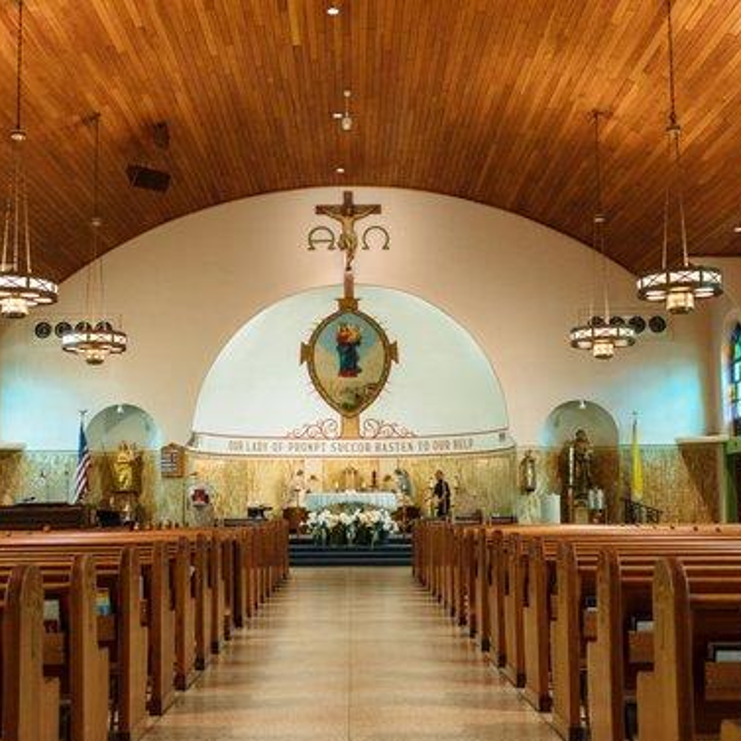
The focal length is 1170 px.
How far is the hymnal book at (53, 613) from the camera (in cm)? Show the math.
Opposite edges: (51, 597), (53, 632)
Physical size ≈ 14.3 cm
Apparent size = √((53 − 51)² + (632 − 597)²) = 35 px
Distance from the camera = focal length × physical size / apparent size = 1170 × 14.3 / 35 = 478.0 cm
